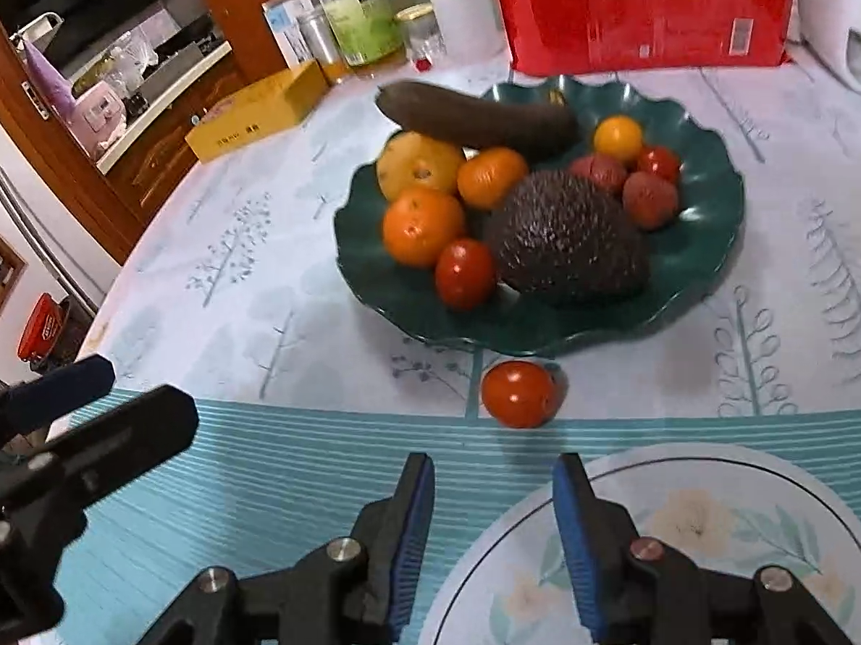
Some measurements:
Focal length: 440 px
Query: If each had a box made to fit it snugly and you swapped their boxes, which would not fit in its new box, the tomato at (521, 395) or the dark avocado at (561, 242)?
Result: the dark avocado
Query: Would it be wrong to call the dark avocado the smaller one compared with the tomato at (521, 395)?
Result: yes
Query: Starting from the centre of the picture, which direction leads away from the dark avocado, right or left?
Result: left
Query: If this photo were rotated 180 degrees, would the dark avocado end up left of centre?
Result: yes
Query: Would the part of the dark green scalloped plate at (690, 251) survive a crop that discards the left half of the image?
Result: yes
